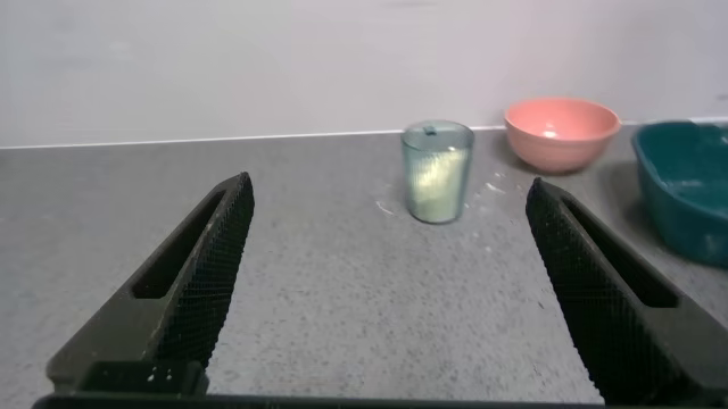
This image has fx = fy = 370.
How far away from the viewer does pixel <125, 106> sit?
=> Around 75.4 centimeters.
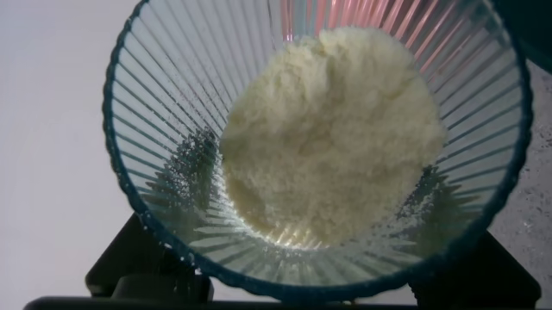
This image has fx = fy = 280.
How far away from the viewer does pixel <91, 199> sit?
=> Around 34.1 centimeters.
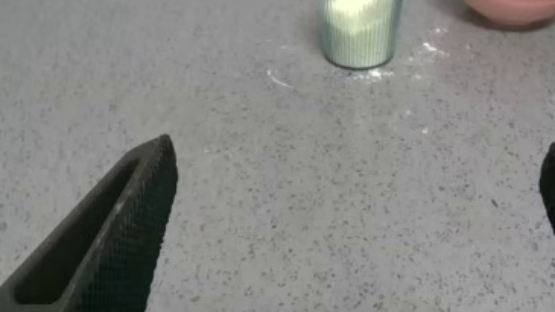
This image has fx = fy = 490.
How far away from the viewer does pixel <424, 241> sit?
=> Around 31.8 centimeters.
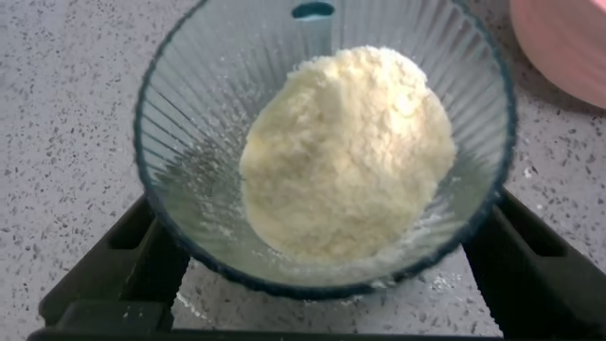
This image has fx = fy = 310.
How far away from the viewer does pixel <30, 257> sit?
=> Around 17.7 centimeters.
